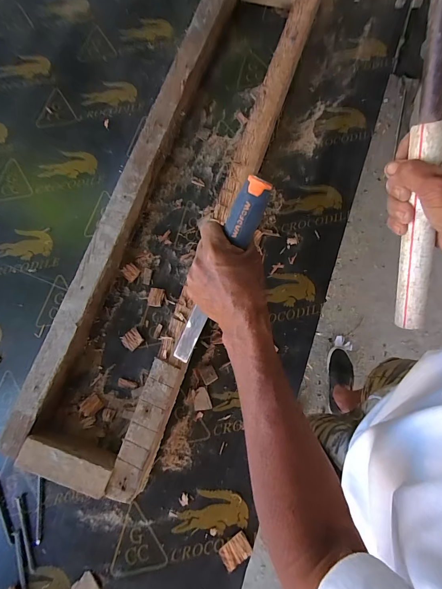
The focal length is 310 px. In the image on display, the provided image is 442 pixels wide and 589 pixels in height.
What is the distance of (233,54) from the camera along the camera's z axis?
0.587 m

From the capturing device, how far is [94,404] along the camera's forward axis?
1.549 feet

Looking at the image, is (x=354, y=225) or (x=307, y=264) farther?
(x=354, y=225)

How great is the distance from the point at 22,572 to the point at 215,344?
0.402m

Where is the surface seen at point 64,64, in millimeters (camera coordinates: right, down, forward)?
(-307, -454, 634)

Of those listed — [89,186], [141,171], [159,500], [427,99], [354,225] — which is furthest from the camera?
[354,225]

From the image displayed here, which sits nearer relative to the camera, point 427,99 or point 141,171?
point 427,99

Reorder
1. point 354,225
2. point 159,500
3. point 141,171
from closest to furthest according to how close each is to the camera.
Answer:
point 159,500 < point 141,171 < point 354,225

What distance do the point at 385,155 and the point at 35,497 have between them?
1770 mm

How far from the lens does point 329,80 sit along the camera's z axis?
591 millimetres

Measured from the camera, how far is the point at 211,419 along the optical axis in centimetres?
47.1

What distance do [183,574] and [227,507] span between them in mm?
100

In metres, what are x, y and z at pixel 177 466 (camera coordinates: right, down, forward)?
(-0.063, 0.251, 0.458)

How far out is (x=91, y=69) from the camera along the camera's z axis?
0.628 meters

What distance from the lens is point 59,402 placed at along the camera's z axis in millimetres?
467

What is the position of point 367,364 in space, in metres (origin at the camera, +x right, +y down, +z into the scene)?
(0.602, 0.285, 1.260)

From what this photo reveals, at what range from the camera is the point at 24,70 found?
0.634 m

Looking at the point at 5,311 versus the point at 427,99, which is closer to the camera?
the point at 427,99

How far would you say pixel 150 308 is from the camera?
0.505 metres

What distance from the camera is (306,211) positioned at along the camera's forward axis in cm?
53.8

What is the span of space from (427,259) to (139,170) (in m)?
0.432

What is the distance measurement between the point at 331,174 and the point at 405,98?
1.412 meters

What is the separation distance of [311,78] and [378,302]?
985 millimetres
